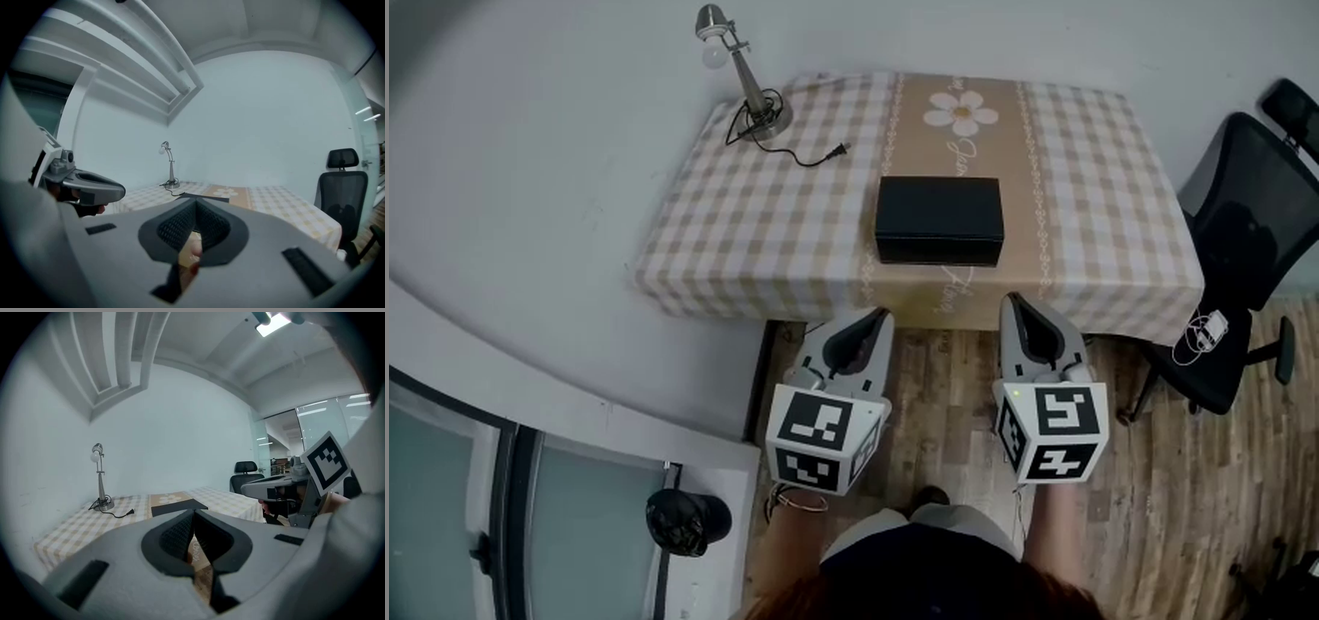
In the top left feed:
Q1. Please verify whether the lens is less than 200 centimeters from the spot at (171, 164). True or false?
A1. true

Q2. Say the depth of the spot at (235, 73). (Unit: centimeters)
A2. 78.5 centimeters

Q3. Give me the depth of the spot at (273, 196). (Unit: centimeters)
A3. 43.0 centimeters

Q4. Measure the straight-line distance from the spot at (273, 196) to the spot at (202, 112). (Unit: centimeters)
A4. 98.3 centimeters

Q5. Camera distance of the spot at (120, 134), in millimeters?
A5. 638 millimeters

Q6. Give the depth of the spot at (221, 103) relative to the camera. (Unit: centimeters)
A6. 85.0 centimeters

